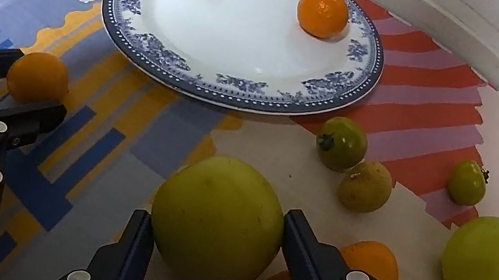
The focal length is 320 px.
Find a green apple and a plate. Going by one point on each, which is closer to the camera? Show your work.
Green apple: pixel (217, 215), depth: about 9.7 cm
Plate: pixel (231, 46), depth: about 21.1 cm
Compare the depths: 9.7 < 21.1
Closer: green apple
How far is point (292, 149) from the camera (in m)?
0.173
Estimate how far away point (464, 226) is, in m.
0.130
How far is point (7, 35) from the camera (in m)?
0.197
